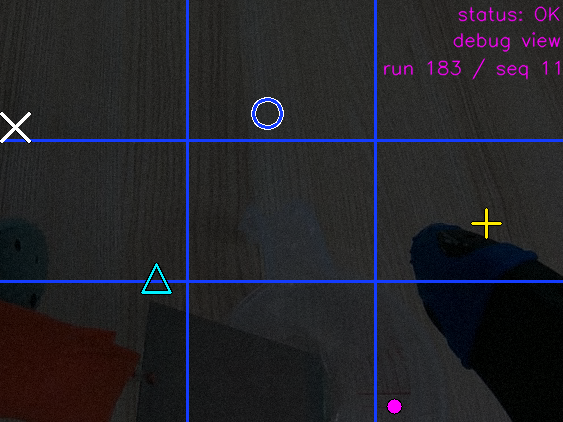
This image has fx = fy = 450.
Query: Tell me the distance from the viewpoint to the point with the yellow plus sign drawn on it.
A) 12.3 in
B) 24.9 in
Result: A
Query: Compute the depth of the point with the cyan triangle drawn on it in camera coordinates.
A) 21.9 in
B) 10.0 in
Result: B
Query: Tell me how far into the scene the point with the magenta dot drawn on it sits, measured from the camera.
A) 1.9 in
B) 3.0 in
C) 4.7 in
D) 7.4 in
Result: D
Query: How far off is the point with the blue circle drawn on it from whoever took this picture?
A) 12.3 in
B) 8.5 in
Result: A
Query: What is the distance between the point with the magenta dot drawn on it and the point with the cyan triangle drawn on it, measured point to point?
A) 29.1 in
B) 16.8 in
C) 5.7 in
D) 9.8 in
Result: C
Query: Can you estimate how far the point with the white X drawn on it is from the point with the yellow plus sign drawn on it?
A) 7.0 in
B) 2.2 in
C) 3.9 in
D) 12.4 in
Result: D
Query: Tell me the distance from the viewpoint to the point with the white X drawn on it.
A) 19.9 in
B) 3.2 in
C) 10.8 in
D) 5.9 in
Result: C
